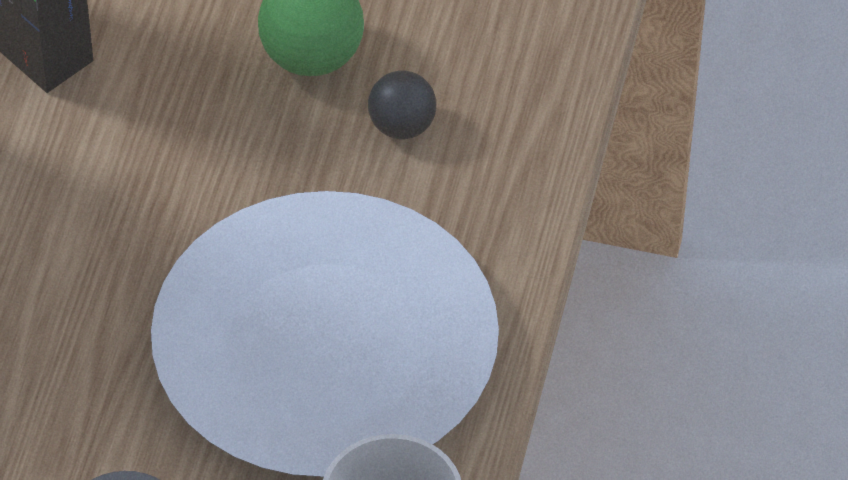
### What's the distance to the plate seen at (x=323, y=329) from the camera position? Answer in m. Format: JSON
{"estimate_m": 2.30}

### Estimate how far from the lens the ball seen at (x=402, y=104) is. Answer in m. Format: JSON
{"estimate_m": 2.35}

### What is the distance between the camera and pixel (x=219, y=404)? Answer in m. Format: JSON
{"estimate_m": 2.26}

### What is the true 3D distance from the plate seen at (x=323, y=329) to the ball seen at (x=402, y=104)? Answer in m. Format: JSON
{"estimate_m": 0.16}

